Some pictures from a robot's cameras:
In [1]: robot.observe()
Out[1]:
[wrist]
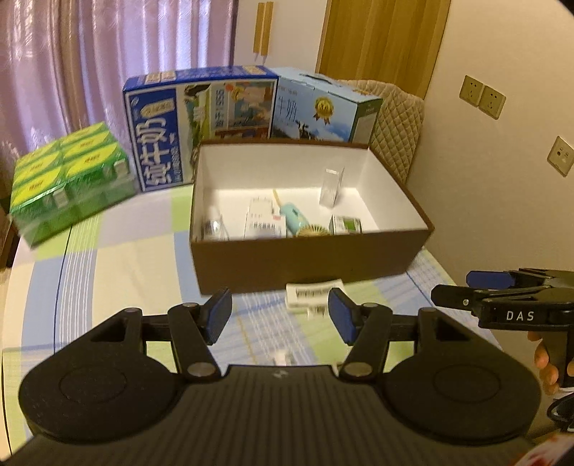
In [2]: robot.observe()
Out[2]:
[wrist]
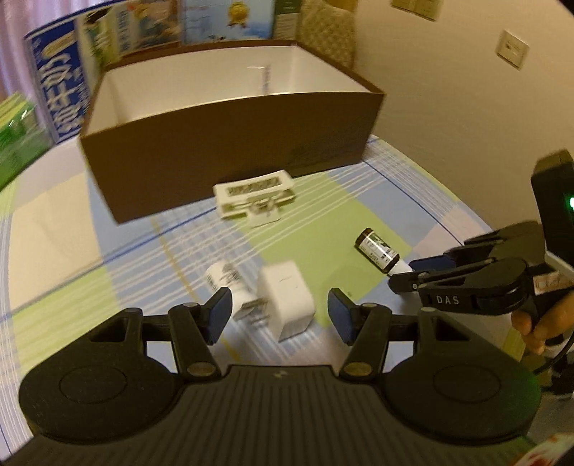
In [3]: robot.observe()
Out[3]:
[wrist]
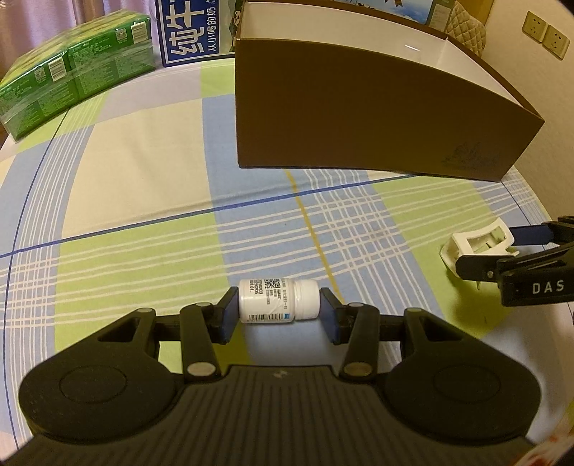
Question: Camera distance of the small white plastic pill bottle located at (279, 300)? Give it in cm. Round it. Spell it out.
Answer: Fourteen centimetres

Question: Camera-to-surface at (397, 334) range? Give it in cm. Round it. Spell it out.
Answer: Nine centimetres

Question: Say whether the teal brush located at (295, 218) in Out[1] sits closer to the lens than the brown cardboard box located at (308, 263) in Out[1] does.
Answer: No

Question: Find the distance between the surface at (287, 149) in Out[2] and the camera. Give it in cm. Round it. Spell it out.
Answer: Twenty-seven centimetres

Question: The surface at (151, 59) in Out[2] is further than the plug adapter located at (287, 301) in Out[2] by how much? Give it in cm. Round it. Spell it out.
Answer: Fourteen centimetres

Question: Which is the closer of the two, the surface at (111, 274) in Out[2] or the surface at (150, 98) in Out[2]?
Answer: The surface at (111, 274) in Out[2]

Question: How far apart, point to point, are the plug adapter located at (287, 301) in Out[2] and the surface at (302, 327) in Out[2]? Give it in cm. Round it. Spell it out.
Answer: Four centimetres

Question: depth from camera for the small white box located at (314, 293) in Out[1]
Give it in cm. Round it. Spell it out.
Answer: Thirty-four centimetres

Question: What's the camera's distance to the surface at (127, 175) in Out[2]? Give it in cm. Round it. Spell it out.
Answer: Twenty-one centimetres

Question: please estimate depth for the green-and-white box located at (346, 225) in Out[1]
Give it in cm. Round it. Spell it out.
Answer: Forty-three centimetres

